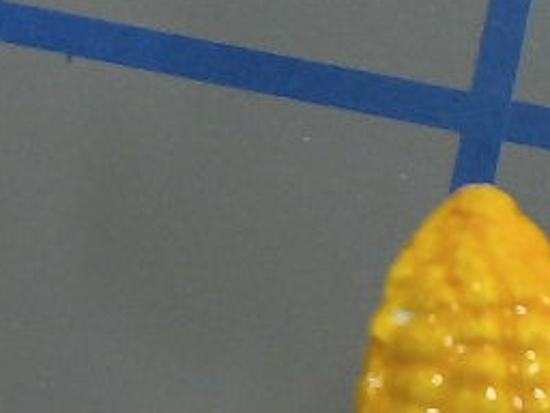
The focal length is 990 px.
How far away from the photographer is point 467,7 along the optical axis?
9.30 inches

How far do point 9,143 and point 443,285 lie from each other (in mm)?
148

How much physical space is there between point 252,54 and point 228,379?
79 millimetres

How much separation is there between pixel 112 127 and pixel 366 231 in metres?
0.07

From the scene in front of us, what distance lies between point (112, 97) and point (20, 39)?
27 millimetres

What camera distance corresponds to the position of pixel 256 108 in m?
0.24

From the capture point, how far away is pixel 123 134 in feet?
0.82

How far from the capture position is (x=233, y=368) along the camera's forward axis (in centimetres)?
24.5

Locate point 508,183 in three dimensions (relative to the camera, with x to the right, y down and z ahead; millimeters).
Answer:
(56, -5, 234)

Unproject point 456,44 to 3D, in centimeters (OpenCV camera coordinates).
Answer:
(4.4, -3.9, 23.6)

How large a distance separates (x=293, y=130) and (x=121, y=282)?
0.184 feet

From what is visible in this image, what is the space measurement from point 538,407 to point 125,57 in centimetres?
15.4

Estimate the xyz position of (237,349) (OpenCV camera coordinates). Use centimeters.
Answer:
(-0.9, 3.5, 24.5)

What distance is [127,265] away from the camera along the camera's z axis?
249 millimetres

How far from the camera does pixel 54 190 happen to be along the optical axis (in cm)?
25.2

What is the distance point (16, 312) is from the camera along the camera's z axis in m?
0.25

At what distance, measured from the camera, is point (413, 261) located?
14.5 centimetres

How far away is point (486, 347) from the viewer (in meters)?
0.13
